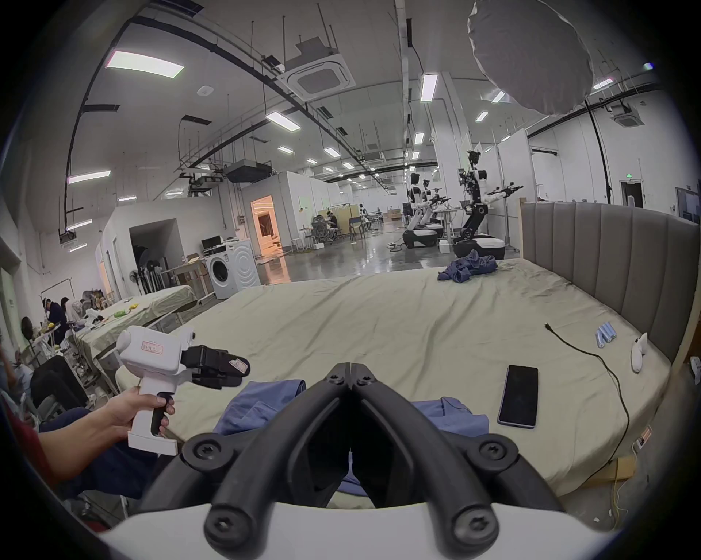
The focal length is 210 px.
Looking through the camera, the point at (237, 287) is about 2.83 m away.
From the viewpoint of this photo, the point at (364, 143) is 7.53 m away.
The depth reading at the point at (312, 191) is 7.89 m.
